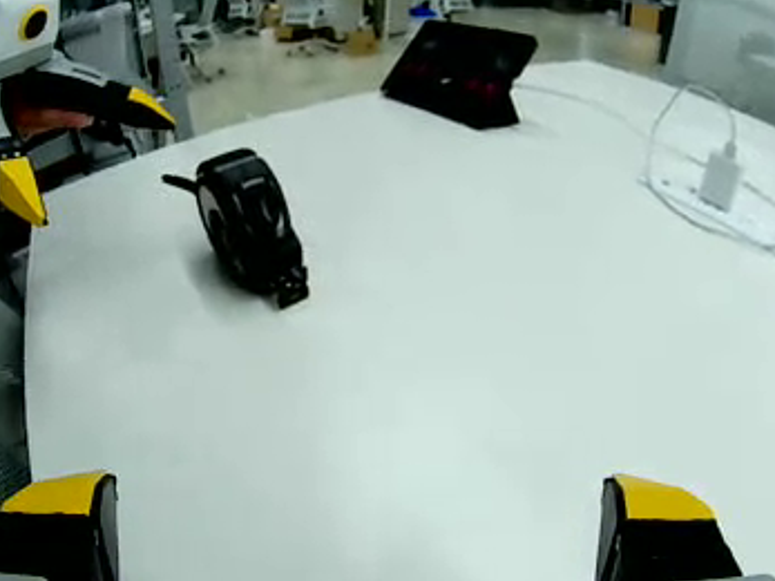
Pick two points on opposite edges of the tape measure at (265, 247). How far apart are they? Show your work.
Actual size ~ 11.2 cm
Edge pixels: (208, 161), (301, 301)
Apparent size = sqrt((301 - 208)**2 + (301 - 161)**2) = 168 px
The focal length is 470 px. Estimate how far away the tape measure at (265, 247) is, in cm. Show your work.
Depth = focal length * actual size / apparent size = 470 * 11.2 / 168 = 31.3 cm
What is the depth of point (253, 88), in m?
3.295
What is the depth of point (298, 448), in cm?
21.5
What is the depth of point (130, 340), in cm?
28.2
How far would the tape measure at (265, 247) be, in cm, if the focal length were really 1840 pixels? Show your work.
Depth = focal length * actual size / apparent size = 1840 * 11.2 / 168 = 122.7 cm
